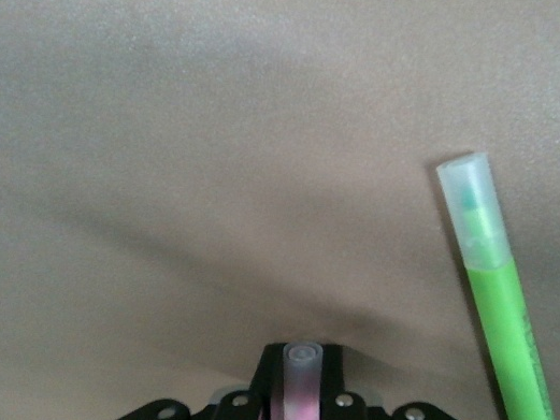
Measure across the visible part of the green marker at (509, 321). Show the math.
Real size ≈ 1.6 cm
Edges: (481, 329), (528, 316)
Apparent size = √((528 − 481)² + (329 − 316)²) = 49 px
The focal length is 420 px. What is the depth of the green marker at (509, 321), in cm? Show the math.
Distance = focal length × real size / apparent size = 420 × 1.6 / 49 = 13.7 cm
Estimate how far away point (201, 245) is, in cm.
15.1
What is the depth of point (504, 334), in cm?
14.1
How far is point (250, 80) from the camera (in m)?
0.134
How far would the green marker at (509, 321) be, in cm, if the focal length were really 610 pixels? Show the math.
Distance = focal length × real size / apparent size = 610 × 1.6 / 49 = 19.9 cm
